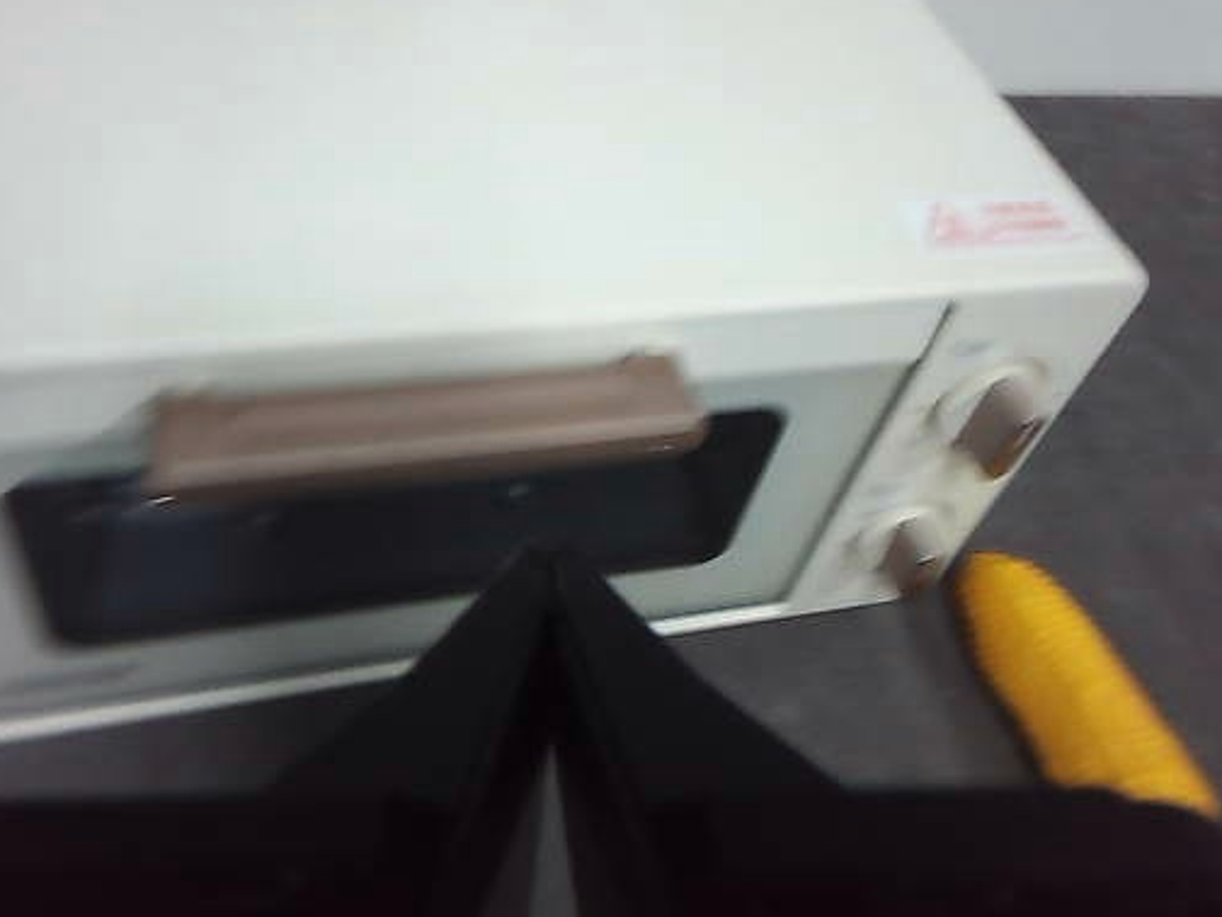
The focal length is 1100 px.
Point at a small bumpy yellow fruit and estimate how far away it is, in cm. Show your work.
Position in the image: (1075, 678)
Opposite edges: (1023, 740), (1125, 665)
Size in the image = sqrt((1125 - 1023)**2 + (740 - 665)**2) = 127 px
Actual size ~ 5.0 cm
Depth = focal length * actual size / size in the image = 1100 * 5.0 / 127 = 43.3 cm
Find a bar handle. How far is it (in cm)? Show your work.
Position in the image: (420, 425)
Opposite edges: (144, 451), (700, 405)
Size in the image = sqrt((700 - 144)**2 + (451 - 405)**2) = 558 px
Actual size ~ 13.4 cm
Depth = focal length * actual size / size in the image = 1100 * 13.4 / 558 = 26.4 cm
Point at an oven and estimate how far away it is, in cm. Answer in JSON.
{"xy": [430, 188], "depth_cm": 31.0}
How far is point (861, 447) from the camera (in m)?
0.363
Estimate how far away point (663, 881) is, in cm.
6.7
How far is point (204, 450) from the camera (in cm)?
25.2
